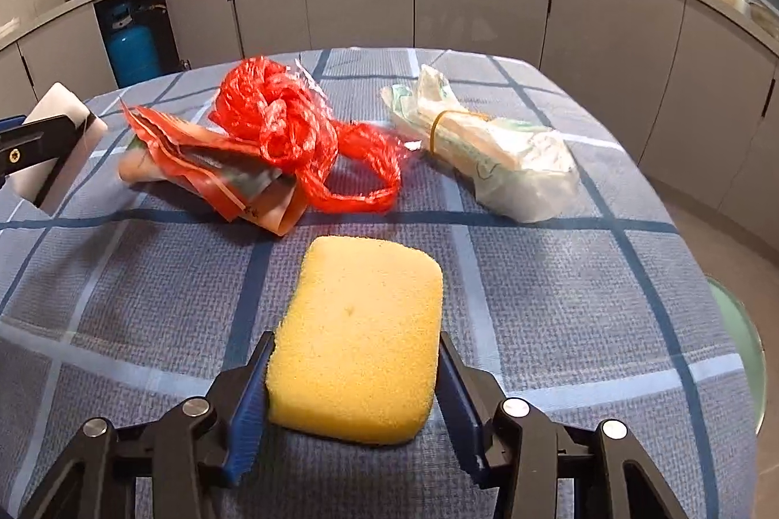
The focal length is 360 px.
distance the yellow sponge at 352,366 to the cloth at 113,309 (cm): 14
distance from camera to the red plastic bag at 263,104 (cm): 18
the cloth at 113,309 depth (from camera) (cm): 16
